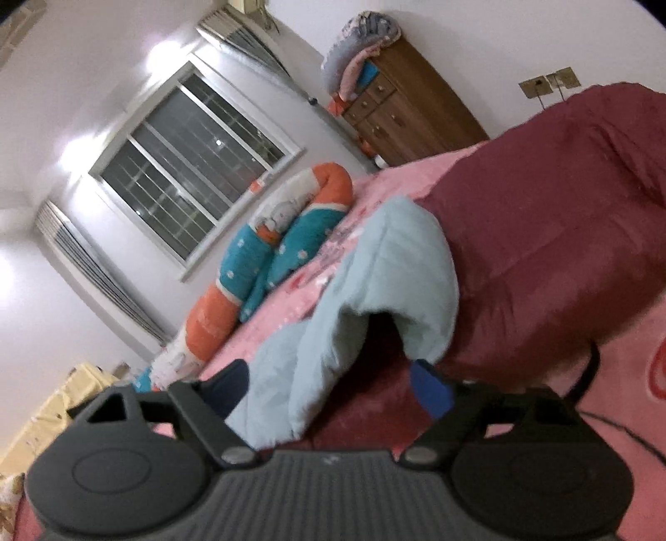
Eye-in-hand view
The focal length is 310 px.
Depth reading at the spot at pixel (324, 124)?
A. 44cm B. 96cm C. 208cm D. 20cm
C. 208cm
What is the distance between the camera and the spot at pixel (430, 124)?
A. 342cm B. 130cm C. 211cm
B. 130cm
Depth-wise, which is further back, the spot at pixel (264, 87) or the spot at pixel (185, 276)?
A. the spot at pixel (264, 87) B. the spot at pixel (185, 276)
B. the spot at pixel (185, 276)
